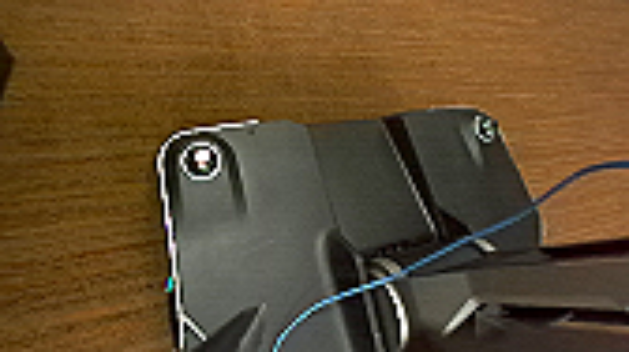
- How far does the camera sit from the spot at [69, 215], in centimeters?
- Roughly 65.9 centimeters from the viewpoint.
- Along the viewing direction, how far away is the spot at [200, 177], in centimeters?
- Depth: 45.8 centimeters.
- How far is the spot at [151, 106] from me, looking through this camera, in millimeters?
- 757 millimeters from the camera.
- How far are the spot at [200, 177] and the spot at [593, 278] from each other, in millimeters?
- 418 millimeters or so.
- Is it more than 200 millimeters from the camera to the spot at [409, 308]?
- Yes.
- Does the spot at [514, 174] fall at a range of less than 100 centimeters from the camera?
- Yes.
